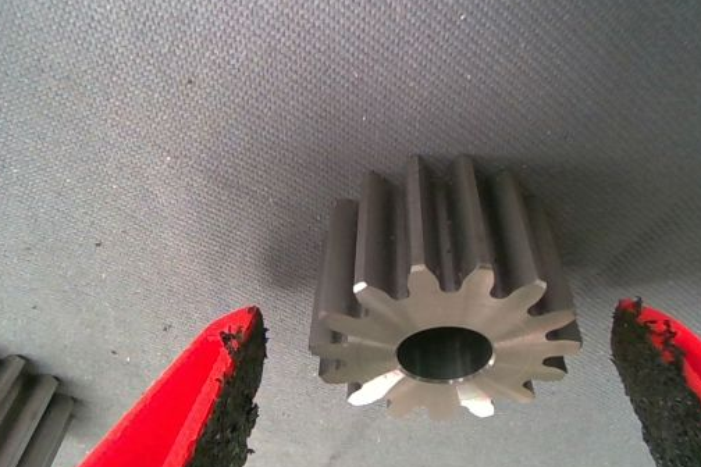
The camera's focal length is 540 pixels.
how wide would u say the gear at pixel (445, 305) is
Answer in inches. Approximately 1.5 inches
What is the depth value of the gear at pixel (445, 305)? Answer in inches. Approximately 2.9 inches
